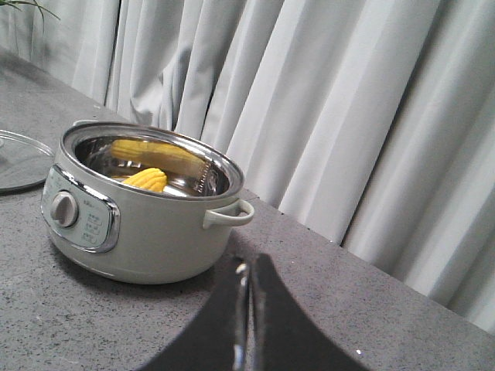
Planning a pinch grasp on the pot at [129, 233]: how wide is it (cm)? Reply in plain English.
roughly 22.4 centimeters

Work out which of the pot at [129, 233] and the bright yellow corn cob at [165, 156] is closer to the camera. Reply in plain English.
The pot is nearer.

